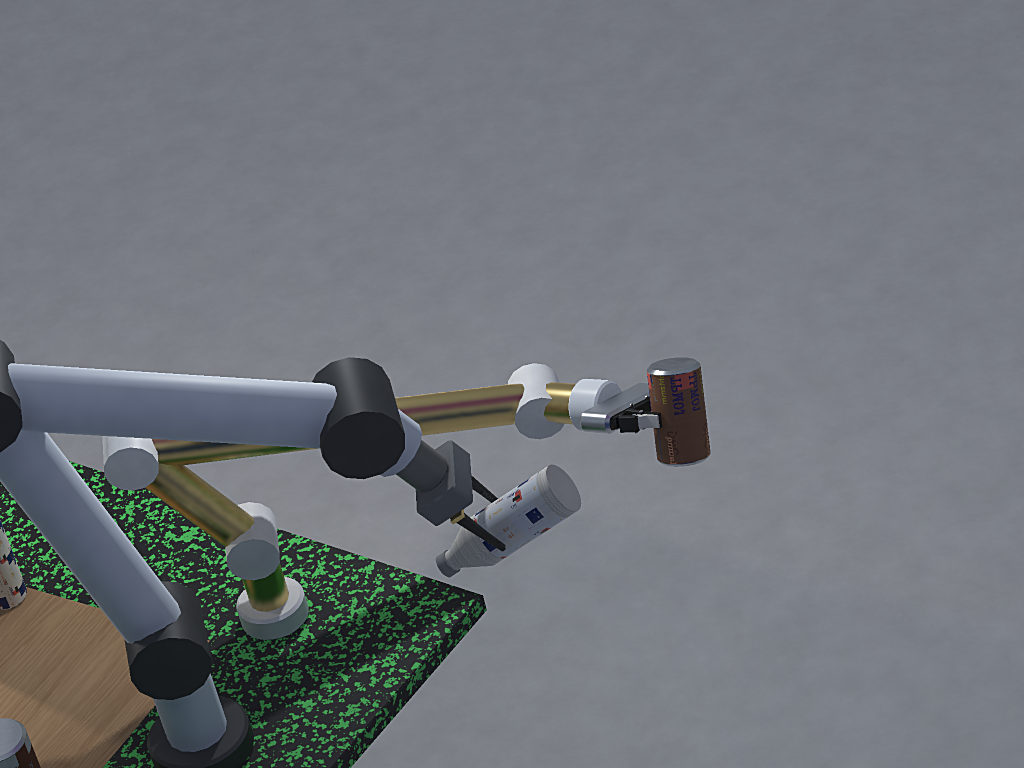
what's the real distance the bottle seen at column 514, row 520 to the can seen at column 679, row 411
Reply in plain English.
The estimated distance from the can seen at column 679, row 411 to the bottle seen at column 514, row 520 is 0.29 metres.
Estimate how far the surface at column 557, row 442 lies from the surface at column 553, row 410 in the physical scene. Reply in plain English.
In the real scene, the surface at column 553, row 410 and the surface at column 557, row 442 are separated by 1.32 metres, point to point.
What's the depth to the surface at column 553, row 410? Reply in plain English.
The surface at column 553, row 410 sits 4.24 metres from the camera.
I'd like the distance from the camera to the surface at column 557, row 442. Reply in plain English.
The range from the camera to the surface at column 557, row 442 is 5.56 metres.
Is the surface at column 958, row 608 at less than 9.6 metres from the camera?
Yes.
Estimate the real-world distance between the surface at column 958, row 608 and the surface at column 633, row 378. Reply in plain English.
The vector from the surface at column 958, row 608 to the surface at column 633, row 378 has a length of 0.81 metres.
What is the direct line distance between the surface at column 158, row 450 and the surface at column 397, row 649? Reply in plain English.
The segment joining the surface at column 158, row 450 and the surface at column 397, row 649 has a length of 0.39 metres.
